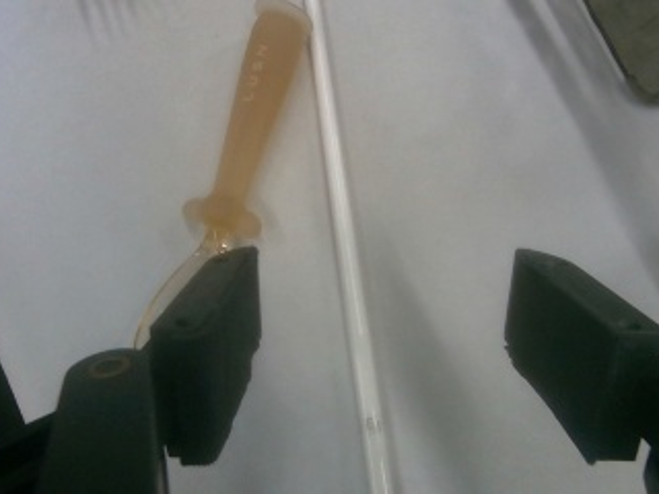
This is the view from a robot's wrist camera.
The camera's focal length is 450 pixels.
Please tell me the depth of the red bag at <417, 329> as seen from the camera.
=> No red bag visible
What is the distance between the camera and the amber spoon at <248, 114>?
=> Around 0.148 m
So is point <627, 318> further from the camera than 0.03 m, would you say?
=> Yep
